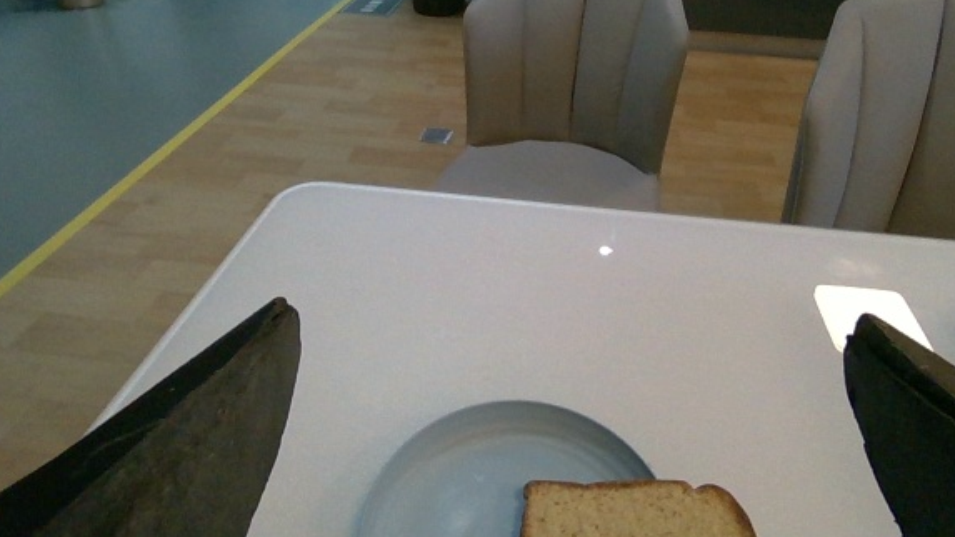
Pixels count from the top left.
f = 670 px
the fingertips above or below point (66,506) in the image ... above
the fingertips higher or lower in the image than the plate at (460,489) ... higher
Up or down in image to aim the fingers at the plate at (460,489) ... down
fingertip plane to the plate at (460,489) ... 8.5 inches
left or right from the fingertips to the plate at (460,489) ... left
